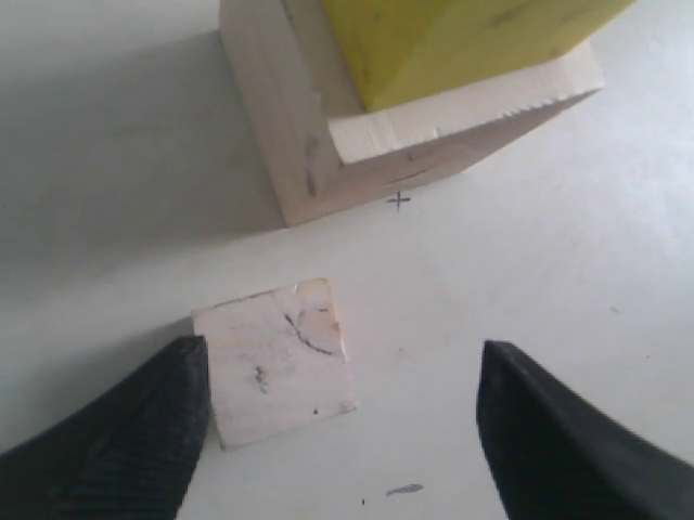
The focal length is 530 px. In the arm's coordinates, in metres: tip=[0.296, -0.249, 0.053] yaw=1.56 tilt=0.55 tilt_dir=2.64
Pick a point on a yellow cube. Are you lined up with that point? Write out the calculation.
Yellow cube: at (408, 49)
Going straight down, the gripper lands at: (316, 361)
Error right in the image ~ 0.000 m
Error up in the image ~ 0.064 m
Image right, in the arm's axes = (cos(yaw), sin(yaw)) = (cos(1.56), sin(1.56)) = (0.011, 1.000)
Image up, in the arm's axes = (-sin(yaw), cos(yaw)) = (-1.000, 0.011)
Move = error right * image right + error up * image up = 0.000 * (0.011, 1.000) + 0.064 * (-1.000, 0.011) = (-0.064, 0.001) m
Target = tip + move = (0.296, -0.249) + (-0.064, 0.001) = (0.232, -0.248) m
Length of the move = sqrt((-0.064)**2 + 0.001**2) = 0.064 m
Lined up (within 0.02 m)? 0.064 >= 0.02, so no
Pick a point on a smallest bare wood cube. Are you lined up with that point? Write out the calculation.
Smallest bare wood cube: at (280, 378)
Going straight down, the gripper lands at: (316, 361)
Error right in the image ~ -0.011 m
Error up in the image ~ -0.004 m
Image right, in the arm's axes = (cos(yaw), sin(yaw)) = (cos(1.56), sin(1.56)) = (0.011, 1.000)
Image up, in the arm's axes = (-sin(yaw), cos(yaw)) = (-1.000, 0.011)
Move = error right * image right + error up * image up = -0.011 * (0.011, 1.000) + (-0.004) * (-1.000, 0.011) = (0.004, -0.011) m
Target = tip + move = (0.296, -0.249) + (0.004, -0.011) = (0.300, -0.260) m
Length of the move = sqrt(0.004**2 + (-0.011)**2) = 0.012 m
Lined up (within 0.02 m)? 0.012 < 0.02, so yes
